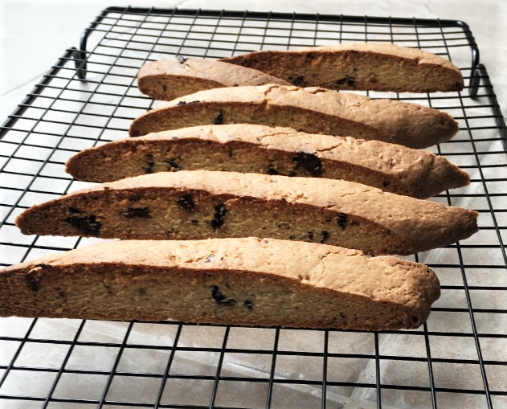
[request] Give an estimate of the overall length of the chocolate chunk at <85, 224>.
[reply] 1.2 cm
[request] How far from the camera would you say the chocolate chunk at <85, 224> is?
[a] 35.1 cm [b] 58.7 cm
[reply] [a] 35.1 cm
